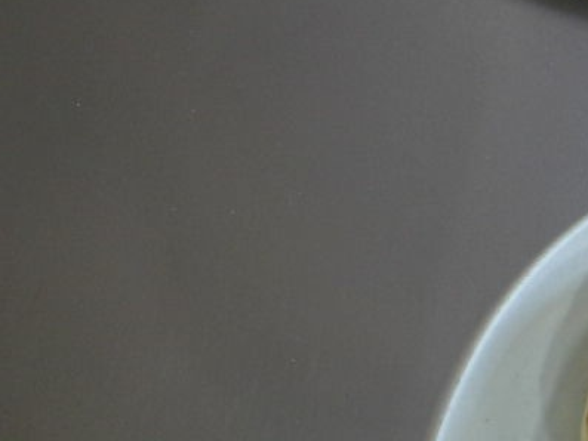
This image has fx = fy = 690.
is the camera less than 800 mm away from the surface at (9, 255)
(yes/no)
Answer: Yes.
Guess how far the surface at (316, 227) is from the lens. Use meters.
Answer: 0.325
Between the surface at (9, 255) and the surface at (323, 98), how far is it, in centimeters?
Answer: 15.5
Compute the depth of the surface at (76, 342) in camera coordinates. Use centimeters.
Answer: 30.6
